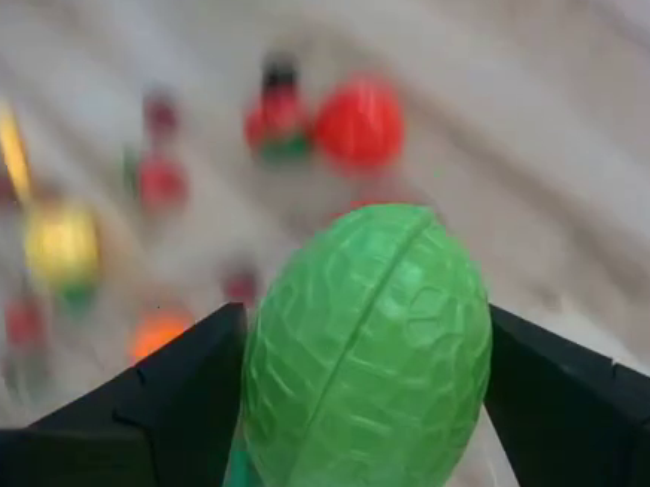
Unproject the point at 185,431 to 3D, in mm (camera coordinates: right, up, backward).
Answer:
(-19, -25, -65)

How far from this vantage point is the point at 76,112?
1.222ft

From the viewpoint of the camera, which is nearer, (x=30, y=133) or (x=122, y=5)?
(x=122, y=5)

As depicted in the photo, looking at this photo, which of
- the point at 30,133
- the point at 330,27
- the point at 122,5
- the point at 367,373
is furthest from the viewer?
the point at 30,133

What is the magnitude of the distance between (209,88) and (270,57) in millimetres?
50

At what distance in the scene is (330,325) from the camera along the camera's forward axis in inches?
3.09

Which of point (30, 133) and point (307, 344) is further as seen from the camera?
point (30, 133)

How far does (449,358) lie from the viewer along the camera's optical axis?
83mm

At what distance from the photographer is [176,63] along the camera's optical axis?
0.347 m

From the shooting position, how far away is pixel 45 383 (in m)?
0.399

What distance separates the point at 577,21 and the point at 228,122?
0.742 ft

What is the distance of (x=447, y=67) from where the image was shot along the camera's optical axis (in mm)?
298

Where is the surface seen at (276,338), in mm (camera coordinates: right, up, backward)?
(-8, -16, -82)

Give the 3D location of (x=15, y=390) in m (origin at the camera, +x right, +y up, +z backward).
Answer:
(-0.262, -0.125, -0.408)

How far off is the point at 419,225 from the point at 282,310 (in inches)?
1.16

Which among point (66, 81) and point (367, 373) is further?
point (66, 81)

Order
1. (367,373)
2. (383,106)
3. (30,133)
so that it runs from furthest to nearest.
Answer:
(30,133), (383,106), (367,373)

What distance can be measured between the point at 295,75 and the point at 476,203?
0.140m

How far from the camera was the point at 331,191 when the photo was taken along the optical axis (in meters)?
0.324

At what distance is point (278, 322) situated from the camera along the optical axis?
83 mm

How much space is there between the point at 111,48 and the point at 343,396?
36.7 centimetres

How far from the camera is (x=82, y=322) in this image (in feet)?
1.262
